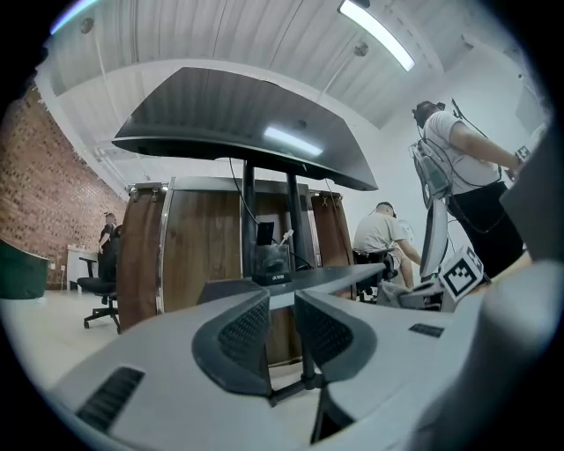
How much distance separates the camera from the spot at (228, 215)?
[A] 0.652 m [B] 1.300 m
[A]
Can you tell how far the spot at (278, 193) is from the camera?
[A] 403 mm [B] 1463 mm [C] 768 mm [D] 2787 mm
[C]
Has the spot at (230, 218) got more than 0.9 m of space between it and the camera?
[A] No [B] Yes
[A]
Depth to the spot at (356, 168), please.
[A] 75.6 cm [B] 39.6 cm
[A]
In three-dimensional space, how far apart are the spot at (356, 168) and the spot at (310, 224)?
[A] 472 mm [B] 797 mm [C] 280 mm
[A]
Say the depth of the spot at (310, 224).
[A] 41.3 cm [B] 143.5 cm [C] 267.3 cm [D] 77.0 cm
[D]
